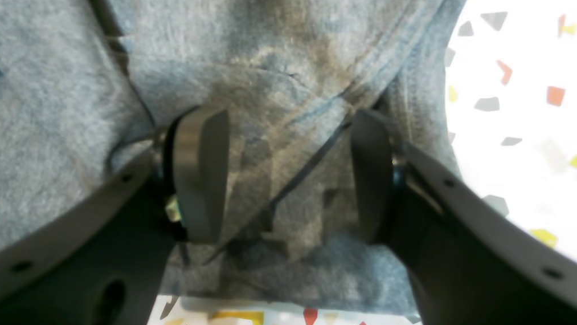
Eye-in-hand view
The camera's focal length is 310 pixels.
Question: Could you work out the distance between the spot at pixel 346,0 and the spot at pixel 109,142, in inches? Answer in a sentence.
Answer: Measured point to point, the spot at pixel 346,0 and the spot at pixel 109,142 are 4.8in apart.

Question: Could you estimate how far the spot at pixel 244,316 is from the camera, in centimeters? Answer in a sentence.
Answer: The z-distance from the camera to the spot at pixel 244,316 is 17.0cm.

